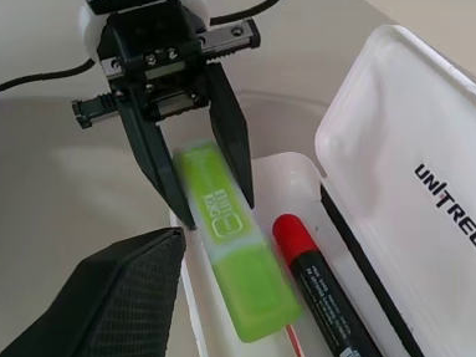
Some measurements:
From the image, the width of the green marker is estimated at 2.4 cm.
From where the picture was taken, the green marker is about 19.2 cm away.
